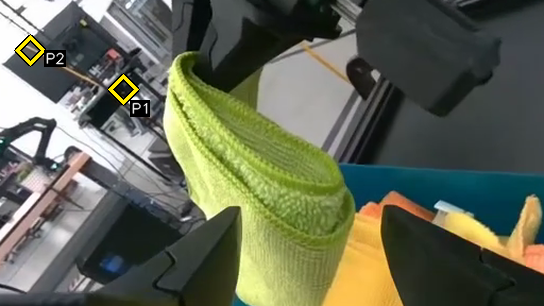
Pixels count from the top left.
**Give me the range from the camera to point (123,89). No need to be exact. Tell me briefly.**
Depth: 278cm.

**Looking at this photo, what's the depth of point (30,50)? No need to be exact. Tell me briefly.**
258cm or so.

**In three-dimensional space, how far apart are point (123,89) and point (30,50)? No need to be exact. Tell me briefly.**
That's roughly 68cm.

